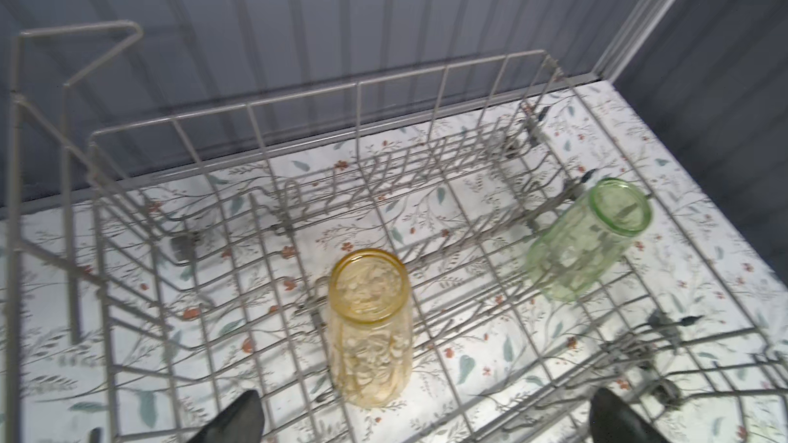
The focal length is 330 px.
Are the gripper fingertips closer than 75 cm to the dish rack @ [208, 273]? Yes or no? yes
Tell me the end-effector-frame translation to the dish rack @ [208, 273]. left 25.6 cm, then down 14.1 cm, then forward 25.7 cm
